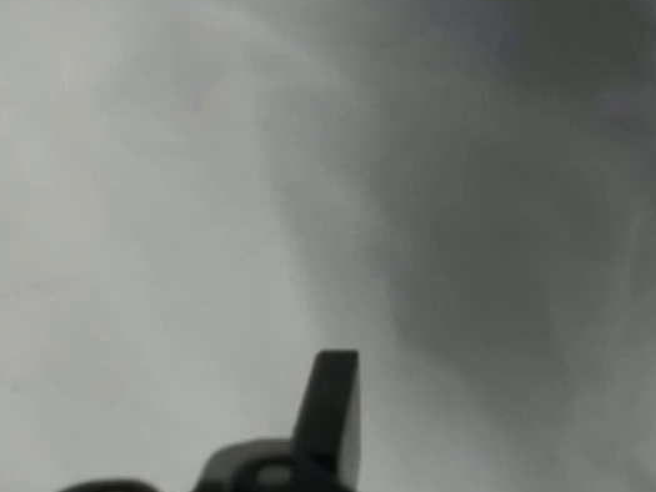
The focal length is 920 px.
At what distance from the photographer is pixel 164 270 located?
8.74 inches

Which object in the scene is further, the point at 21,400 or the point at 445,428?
the point at 21,400

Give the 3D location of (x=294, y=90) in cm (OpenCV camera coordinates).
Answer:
(-0.7, -3.4, 20.5)

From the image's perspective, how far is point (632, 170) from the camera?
0.635ft

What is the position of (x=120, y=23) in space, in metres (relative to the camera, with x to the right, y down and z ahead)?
(-0.045, -0.049, 0.208)

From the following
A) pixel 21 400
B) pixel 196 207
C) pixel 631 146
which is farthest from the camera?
pixel 21 400

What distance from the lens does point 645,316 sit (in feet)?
0.660

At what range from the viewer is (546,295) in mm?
205

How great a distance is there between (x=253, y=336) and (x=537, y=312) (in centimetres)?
6.8

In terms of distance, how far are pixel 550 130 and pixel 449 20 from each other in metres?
0.032

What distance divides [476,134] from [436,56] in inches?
0.74

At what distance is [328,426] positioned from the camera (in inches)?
5.10

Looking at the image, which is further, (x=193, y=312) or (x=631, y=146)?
(x=193, y=312)

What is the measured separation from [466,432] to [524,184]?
6.2 cm

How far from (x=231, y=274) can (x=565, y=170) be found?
3.18 inches

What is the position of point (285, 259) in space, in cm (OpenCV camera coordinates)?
(-0.9, 0.3, 21.5)

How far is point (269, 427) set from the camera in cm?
22.7

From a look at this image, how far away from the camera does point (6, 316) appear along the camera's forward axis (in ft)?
0.763

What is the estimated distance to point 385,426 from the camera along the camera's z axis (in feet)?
0.725

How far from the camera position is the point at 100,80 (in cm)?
21.3

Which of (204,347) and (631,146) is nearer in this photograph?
(631,146)

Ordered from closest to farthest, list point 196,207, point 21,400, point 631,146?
1. point 631,146
2. point 196,207
3. point 21,400

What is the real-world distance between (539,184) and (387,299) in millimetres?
44
